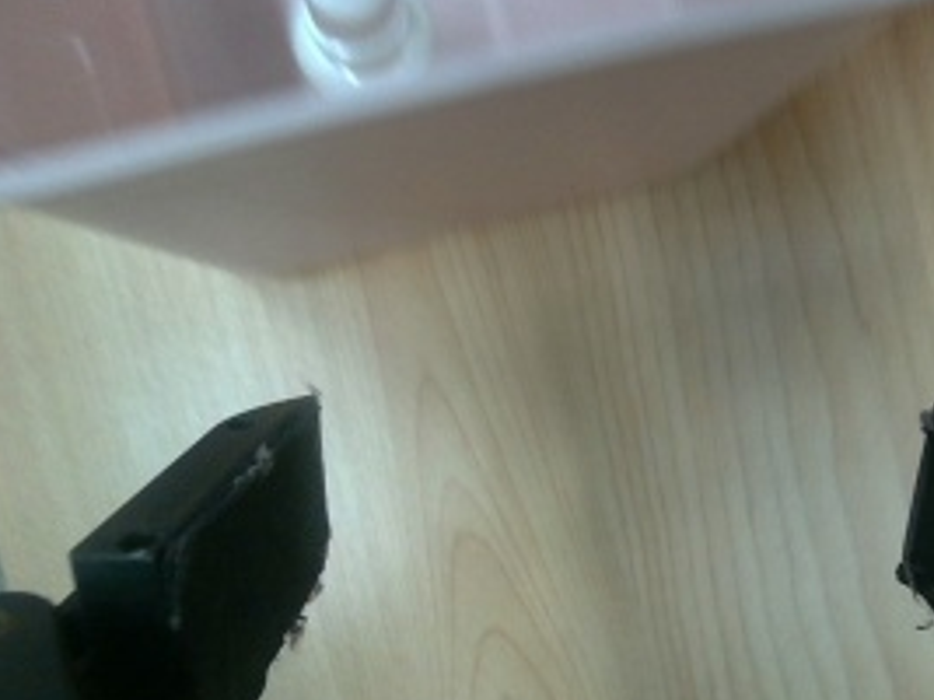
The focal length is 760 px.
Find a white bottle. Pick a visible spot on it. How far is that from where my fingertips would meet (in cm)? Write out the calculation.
Where the fingertips would meet: at (601, 453), depth ~ 11.2 cm
White bottle: at (376, 50), depth ~ 20.6 cm
Forward = object depth - fingertip depth = 20.6 - 11.2 = 9.4 cm
Right of the fingertips ~ -5.4 cm
Down from the fingertips ~ -10.4 cm
Straight-line distance = sqrt(forward**2 + right**2 + down**2) = sqrt(9.4**2 + (-5.4)**2 + (-10.4)**2) = 15.0 cm
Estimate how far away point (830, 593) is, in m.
0.230
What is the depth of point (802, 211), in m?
0.222
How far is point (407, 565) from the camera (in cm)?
21.8
